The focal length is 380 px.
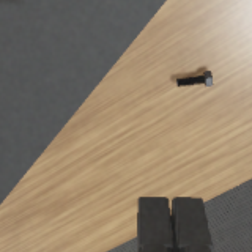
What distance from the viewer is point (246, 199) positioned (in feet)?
3.61

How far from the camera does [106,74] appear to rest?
23.8 centimetres

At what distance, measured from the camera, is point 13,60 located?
0.23 m

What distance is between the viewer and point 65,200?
0.29 metres

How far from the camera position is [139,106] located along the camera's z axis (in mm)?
249

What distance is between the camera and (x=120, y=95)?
9.65 inches
